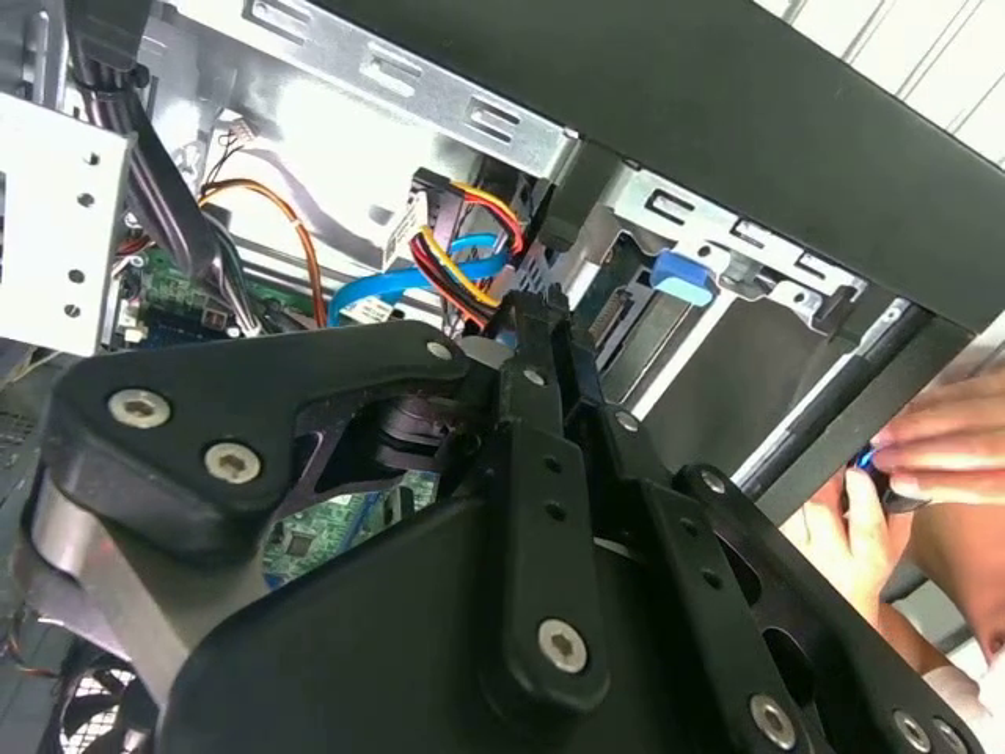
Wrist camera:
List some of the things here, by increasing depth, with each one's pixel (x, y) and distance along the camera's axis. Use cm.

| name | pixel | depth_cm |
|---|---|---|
| black cable bundle | [157, 193] | 16.6 |
| green circuit board | [165, 288] | 30.2 |
| green circuit board | [305, 541] | 42.0 |

